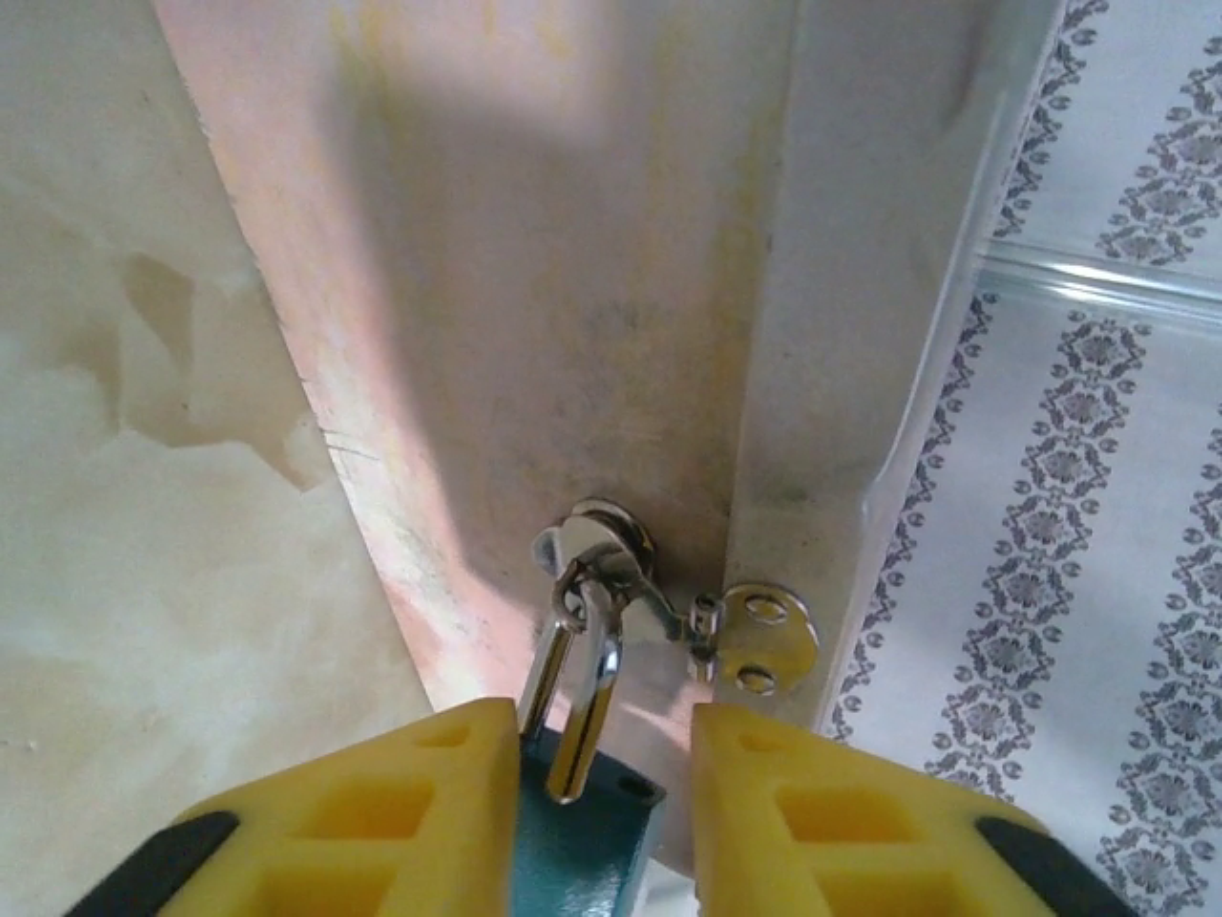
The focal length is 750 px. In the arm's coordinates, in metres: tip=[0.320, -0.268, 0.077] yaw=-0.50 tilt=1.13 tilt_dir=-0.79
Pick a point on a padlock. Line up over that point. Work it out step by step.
Padlock: pixel (573, 841)
Going straight down, the gripper lands at: (580, 727)
Offset right in the picture ≈ -0.009 m
Offset up in the picture ≈ -0.010 m
Picture right, in the arm's axes = (cos(yaw), sin(yaw)) = (cos(-0.50), sin(-0.50)) = (0.878, -0.479)
Picture up, in the arm's axes = (-sin(yaw), cos(yaw)) = (0.479, 0.878)
Move = offset right × picture right + offset up × picture up = -0.009 × (0.878, -0.479) + (-0.010) × (0.479, 0.878) = (-0.013, -0.004) m
New position = tip + move = (0.320, -0.268) + (-0.013, -0.004) = (0.307, -0.272) m
Distance to move = √((-0.013)² + (-0.004)²) = 0.014 m
Lined up before moving (within 0.02 m)? 0.014 < 0.02, so yes
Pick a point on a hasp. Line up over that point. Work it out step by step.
Hasp: pixel (764, 637)
Going straight down, the gripper lands at: (580, 727)
Offset right in the picture ≈ 0.014 m
Offset up in the picture ≈ 0.014 m
Picture right, in the arm's axes = (cos(yaw), sin(yaw)) = (cos(-0.50), sin(-0.50)) = (0.878, -0.479)
Picture up, in the arm's axes = (-sin(yaw), cos(yaw)) = (0.479, 0.878)
Move = offset right × picture right + offset up × picture up = 0.014 × (0.878, -0.479) + 0.014 × (0.479, 0.878) = (0.019, 0.006) m
New position = tip + move = (0.320, -0.268) + (0.019, 0.006) = (0.339, -0.262) m
Distance to move = √(0.019² + 0.006²) = 0.01992 m
Lined up before moving (within 0.02 m)? 0.01992 < 0.02, so yes
